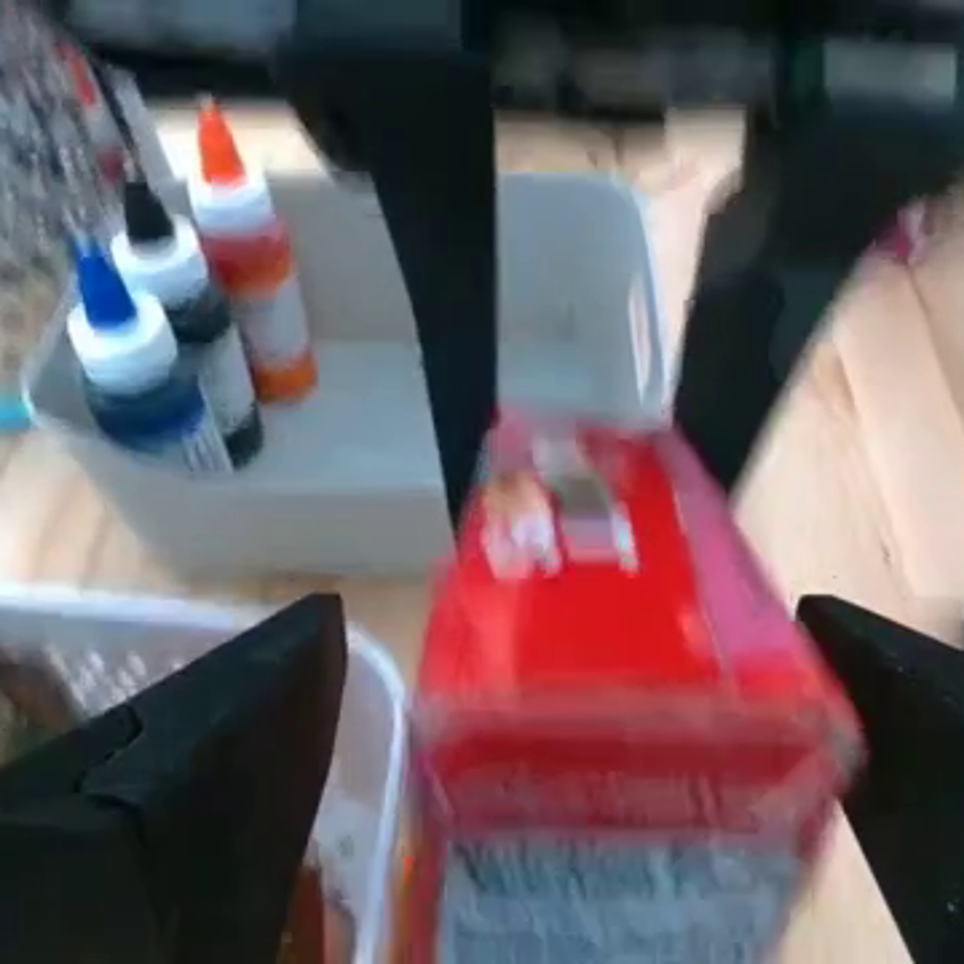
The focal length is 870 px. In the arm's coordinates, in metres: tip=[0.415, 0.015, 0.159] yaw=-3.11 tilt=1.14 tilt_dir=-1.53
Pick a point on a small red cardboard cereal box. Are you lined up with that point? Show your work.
Small red cardboard cereal box: pixel (635, 732)
Spot straight below the gripper: (577, 641)
Offset right in the picture ≈ 0.002 m
Offset up in the picture ≈ -0.028 m
Picture right, in the arm's axes = (cos(yaw), sin(yaw)) = (cos(-3.11), sin(-3.11)) = (-1.000, -0.032)
Picture up, in the arm's axes = (-sin(yaw), cos(yaw)) = (0.032, -1.000)
Move = offset right * picture right + offset up * picture up = 0.002 * (-1.000, -0.032) + (-0.028) * (0.032, -1.000) = (-0.003, 0.028) m
Target = tip + move = (0.415, 0.015) + (-0.003, 0.028) = (0.412, 0.043) m
Length of the move = sqrt((-0.003)^2 + 0.028^2) = 0.028 m
Lined up (within 0.02 m)? 0.028 >= 0.02, so no
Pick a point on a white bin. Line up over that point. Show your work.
White bin: pixel (333, 504)
Spot straight below the gripper: (577, 641)
Offset right in the picture ≈ -0.065 m
Offset up in the picture ≈ 0.126 m
Picture right, in the arm's axes = (cos(yaw), sin(yaw)) = (cos(-3.11), sin(-3.11)) = (-1.000, -0.032)
Picture up, in the arm's axes = (-sin(yaw), cos(yaw)) = (0.032, -1.000)
Move = offset right * picture right + offset up * picture up = -0.065 * (-1.000, -0.032) + 0.126 * (0.032, -1.000) = (0.069, -0.124) m
Target = tip + move = (0.415, 0.015) + (0.069, -0.124) = (0.484, -0.109) m
Length of the move = sqrt(0.069^2 + (-0.124)^2) = 0.142 m
Lined up before the move (within 0.02 m)? 0.142 >= 0.02, so no
